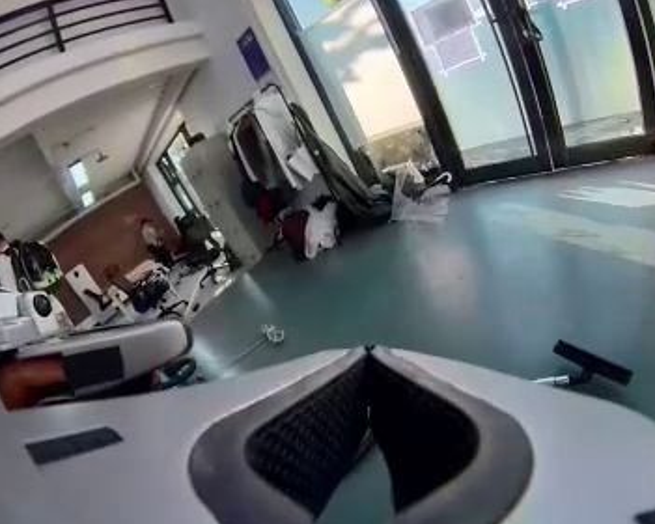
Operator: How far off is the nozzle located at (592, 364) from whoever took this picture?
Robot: 24.1 in
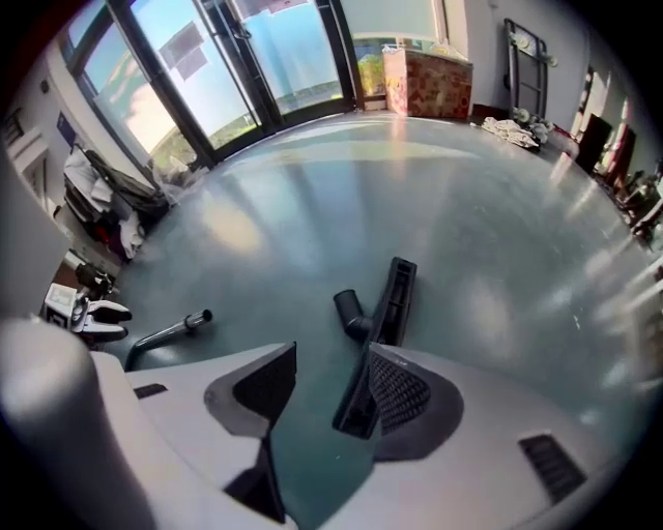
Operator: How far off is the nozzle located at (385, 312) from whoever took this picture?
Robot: 6.3 in
